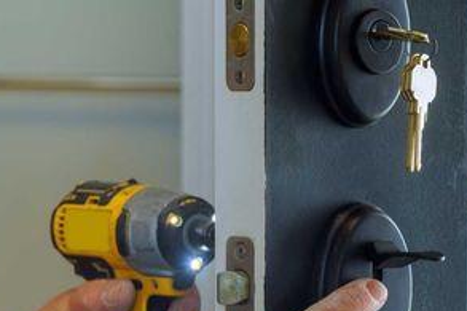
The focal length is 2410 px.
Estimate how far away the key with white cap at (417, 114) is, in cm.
137.3
